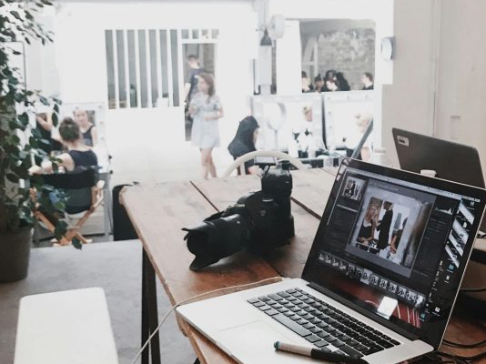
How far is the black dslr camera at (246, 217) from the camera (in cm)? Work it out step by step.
Endpoints: (182, 230), (291, 200)
Real size ≈ 29.5 cm
Apparent size = √((291 - 182)² + (230 - 200)²) = 113 px
Focal length ≈ 650 px
Distance from the camera = focal length · real size / apparent size = 650 · 29.5 / 113 = 169.7 cm
